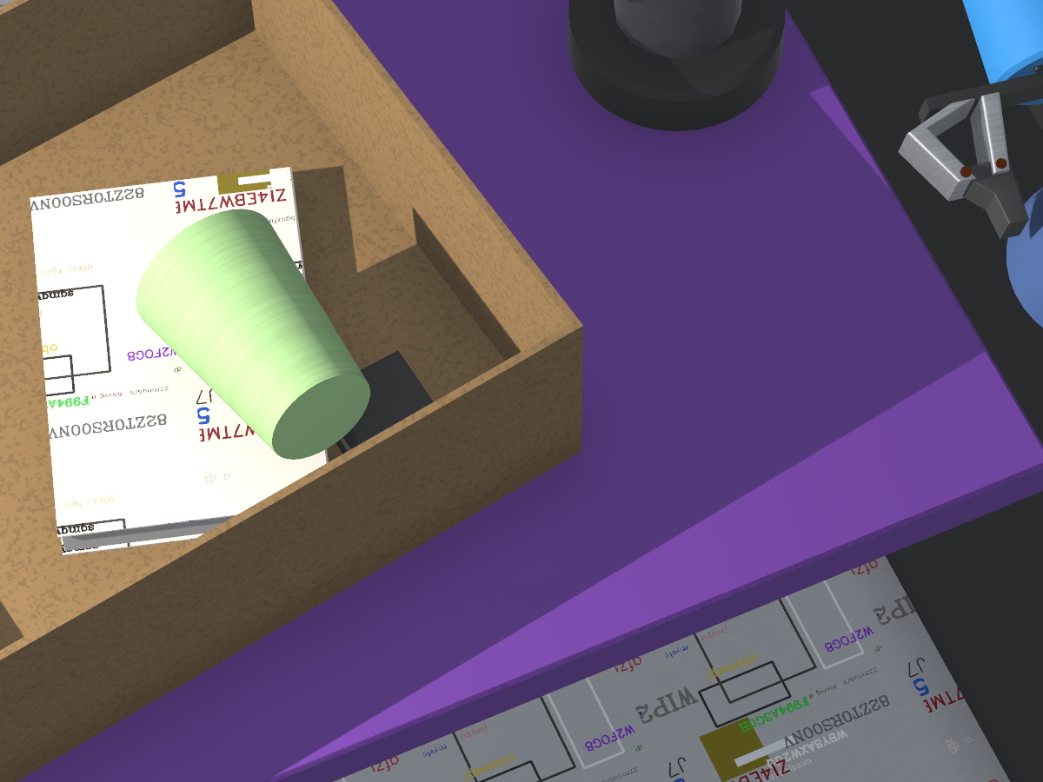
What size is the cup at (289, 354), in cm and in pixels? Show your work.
Real size ≈ 12.1 cm
Edge pixels: (173, 238), (357, 422)
Size in the image = sqrt((357 - 173)^2 + (422 - 238)^2) = 260 px
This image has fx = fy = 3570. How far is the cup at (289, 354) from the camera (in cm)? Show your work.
Depth = focal length * real size / size in the image = 3570 * 12.1 / 260 = 166.1 cm
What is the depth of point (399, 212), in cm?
177.4
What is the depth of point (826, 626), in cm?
243.9
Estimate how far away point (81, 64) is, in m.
1.773
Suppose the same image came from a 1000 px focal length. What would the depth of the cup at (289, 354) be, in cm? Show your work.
Depth = focal length * real size / size in the image = 1000 * 12.1 / 260 = 46.5 cm
